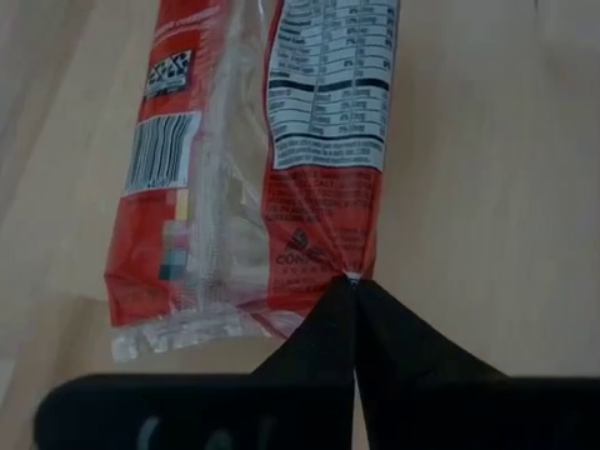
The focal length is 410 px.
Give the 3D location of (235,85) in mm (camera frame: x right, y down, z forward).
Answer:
(-20, -45, 131)

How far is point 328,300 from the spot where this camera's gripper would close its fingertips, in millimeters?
22

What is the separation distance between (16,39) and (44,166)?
58 millimetres

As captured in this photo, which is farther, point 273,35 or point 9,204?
point 9,204

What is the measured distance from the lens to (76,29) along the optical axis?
0.176 metres

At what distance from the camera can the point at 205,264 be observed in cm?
12.4

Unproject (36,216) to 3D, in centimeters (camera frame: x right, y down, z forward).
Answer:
(-10.0, -0.3, 15.8)

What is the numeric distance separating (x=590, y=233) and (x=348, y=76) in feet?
0.436

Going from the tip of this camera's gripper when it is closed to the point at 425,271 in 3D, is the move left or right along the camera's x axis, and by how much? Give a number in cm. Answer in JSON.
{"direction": "right", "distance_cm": 3.5}

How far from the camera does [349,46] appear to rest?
0.121m

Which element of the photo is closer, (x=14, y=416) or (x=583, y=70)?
(x=14, y=416)

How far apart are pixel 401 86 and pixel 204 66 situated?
0.089 metres

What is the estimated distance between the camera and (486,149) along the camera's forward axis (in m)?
0.176

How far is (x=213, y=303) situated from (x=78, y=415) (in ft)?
0.293

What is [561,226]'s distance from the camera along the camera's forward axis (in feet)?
0.557

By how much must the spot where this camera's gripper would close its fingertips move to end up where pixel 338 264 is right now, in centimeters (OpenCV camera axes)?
(-0.5, -0.9, 0.0)

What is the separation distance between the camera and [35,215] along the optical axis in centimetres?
15.8

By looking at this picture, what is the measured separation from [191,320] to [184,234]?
27 millimetres

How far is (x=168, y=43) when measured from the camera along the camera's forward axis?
0.147 meters

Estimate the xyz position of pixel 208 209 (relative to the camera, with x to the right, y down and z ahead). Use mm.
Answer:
(-28, -5, 127)

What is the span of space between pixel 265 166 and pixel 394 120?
0.080m

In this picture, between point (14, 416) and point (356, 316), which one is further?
point (14, 416)

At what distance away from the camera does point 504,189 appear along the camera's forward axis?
17.2cm

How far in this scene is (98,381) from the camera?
3.7cm

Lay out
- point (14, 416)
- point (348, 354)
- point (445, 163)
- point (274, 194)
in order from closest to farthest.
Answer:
point (348, 354)
point (274, 194)
point (14, 416)
point (445, 163)

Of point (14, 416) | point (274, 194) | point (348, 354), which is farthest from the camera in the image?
point (14, 416)

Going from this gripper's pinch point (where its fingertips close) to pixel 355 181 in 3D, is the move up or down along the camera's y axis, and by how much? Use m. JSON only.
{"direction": "up", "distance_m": 0.032}
